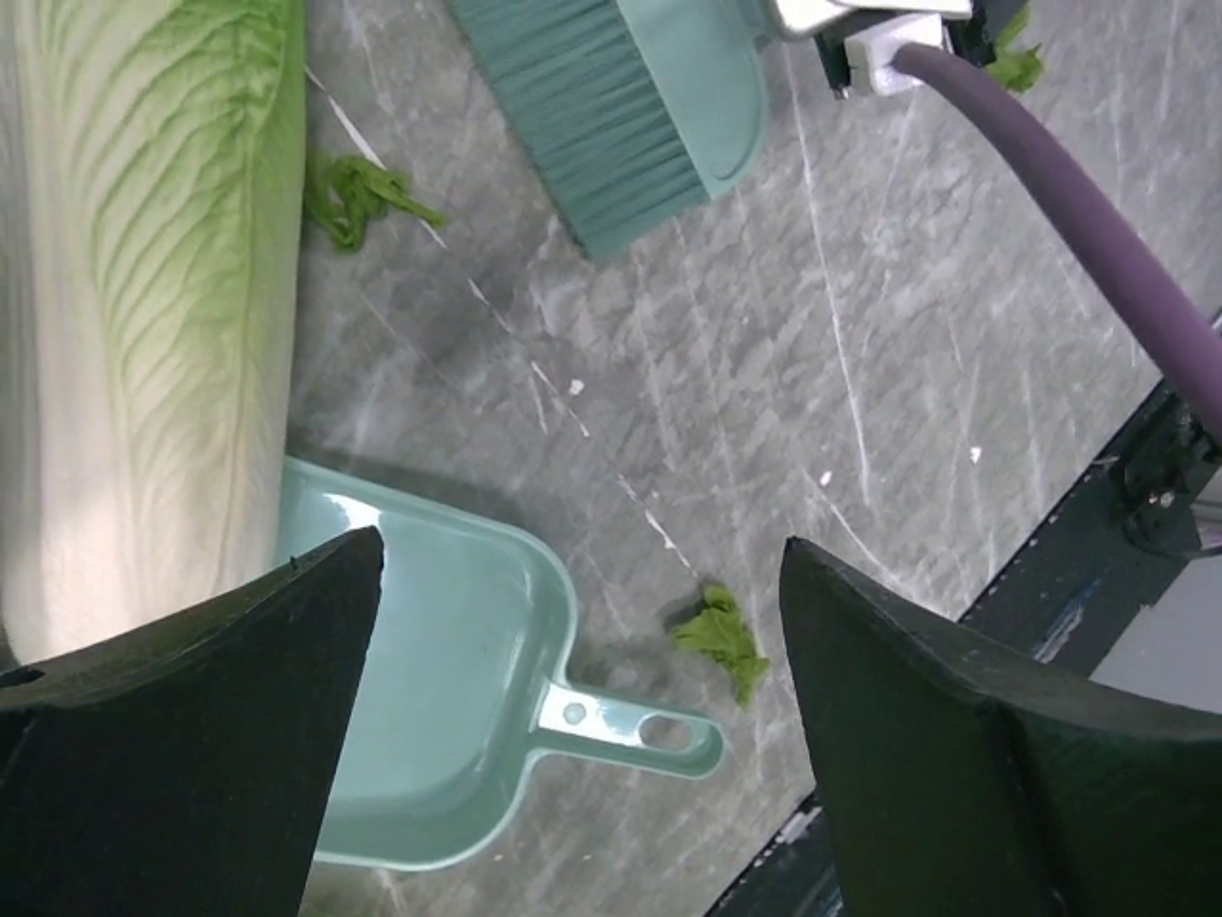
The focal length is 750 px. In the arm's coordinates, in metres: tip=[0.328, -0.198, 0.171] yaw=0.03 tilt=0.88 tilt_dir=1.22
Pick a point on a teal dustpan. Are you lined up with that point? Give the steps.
Teal dustpan: at (440, 705)
Where the gripper would land, going straight down: (432, 475)
Gap right in the image ≈ 0.002 m
Gap up in the image ≈ -0.096 m
Image right, in the arm's axes = (cos(yaw), sin(yaw)) = (cos(0.03), sin(0.03)) = (1.000, 0.030)
Image up, in the arm's axes = (-sin(yaw), cos(yaw)) = (-0.030, 1.000)
Move = gap right * image right + gap up * image up = 0.002 * (1.000, 0.030) + (-0.096) * (-0.030, 1.000) = (0.005, -0.096) m
Target = tip + move = (0.328, -0.198) + (0.005, -0.096) = (0.333, -0.294) m
Distance to move = sqrt(0.005^2 + (-0.096)^2) = 0.096 m
Lined up (within 0.02 m)? 0.096 >= 0.02, so no
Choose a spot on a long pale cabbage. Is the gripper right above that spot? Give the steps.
Long pale cabbage: at (153, 287)
Where the gripper would land, going straight down: (432, 475)
Gap right in the image ≈ -0.083 m
Gap up in the image ≈ 0.058 m
Image right, in the arm's axes = (cos(yaw), sin(yaw)) = (cos(0.03), sin(0.03)) = (1.000, 0.030)
Image up, in the arm's axes = (-sin(yaw), cos(yaw)) = (-0.030, 1.000)
Move = gap right * image right + gap up * image up = -0.083 * (1.000, 0.030) + 0.058 * (-0.030, 1.000) = (-0.085, 0.056) m
Target = tip + move = (0.328, -0.198) + (-0.085, 0.056) = (0.243, -0.142) m
Distance to move = sqrt((-0.085)^2 + 0.056^2) = 0.102 m
Lined up (within 0.02 m)? 0.102 >= 0.02, so no
